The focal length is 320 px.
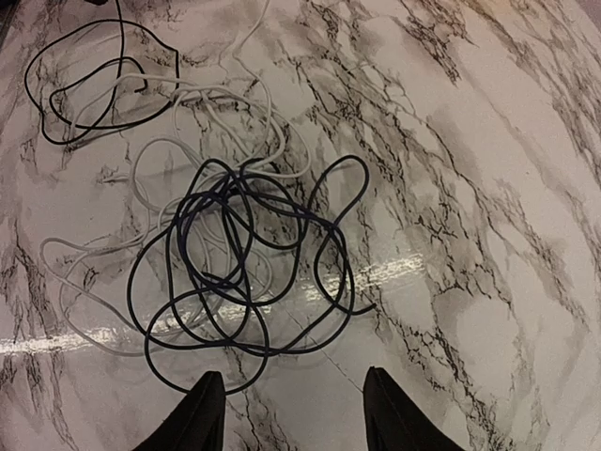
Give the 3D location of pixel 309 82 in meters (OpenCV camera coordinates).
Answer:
(0.010, -0.087, 0.188)

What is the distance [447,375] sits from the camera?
0.488ft

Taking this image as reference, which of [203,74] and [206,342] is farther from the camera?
[203,74]

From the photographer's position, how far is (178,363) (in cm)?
14.9

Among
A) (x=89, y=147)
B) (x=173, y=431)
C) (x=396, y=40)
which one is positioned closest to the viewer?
(x=173, y=431)

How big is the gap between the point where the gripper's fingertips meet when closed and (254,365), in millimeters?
62

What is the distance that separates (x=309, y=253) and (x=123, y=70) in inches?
7.08

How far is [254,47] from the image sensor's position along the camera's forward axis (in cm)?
19.5

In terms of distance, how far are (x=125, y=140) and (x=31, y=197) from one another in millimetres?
80

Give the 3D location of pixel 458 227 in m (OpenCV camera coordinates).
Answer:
(0.094, 0.003, 0.168)

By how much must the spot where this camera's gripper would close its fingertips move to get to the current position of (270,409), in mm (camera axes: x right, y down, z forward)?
(-12, 41, 51)

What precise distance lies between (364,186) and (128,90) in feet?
0.543

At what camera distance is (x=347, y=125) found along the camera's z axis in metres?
0.181

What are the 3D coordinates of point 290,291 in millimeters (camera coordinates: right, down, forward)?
(-1, 34, 159)

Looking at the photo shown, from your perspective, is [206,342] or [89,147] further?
[89,147]

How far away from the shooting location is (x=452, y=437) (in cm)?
13.9

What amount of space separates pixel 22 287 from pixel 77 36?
0.207 metres

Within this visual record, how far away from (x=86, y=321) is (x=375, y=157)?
0.619 feet

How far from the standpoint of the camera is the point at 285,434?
14.1 cm

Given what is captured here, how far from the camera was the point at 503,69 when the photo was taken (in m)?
0.199

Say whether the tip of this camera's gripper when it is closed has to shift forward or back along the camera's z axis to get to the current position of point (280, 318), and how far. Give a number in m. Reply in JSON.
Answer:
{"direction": "forward", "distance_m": 0.062}

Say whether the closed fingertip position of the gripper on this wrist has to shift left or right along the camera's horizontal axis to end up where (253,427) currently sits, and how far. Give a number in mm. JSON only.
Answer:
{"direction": "left", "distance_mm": 21}

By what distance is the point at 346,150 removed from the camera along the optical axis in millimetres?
177

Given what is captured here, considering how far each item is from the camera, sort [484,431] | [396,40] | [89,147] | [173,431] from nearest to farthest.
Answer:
[173,431] < [484,431] < [89,147] < [396,40]

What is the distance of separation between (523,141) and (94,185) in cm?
28.5

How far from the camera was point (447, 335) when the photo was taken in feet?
0.504

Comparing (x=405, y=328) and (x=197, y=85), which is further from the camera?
(x=197, y=85)
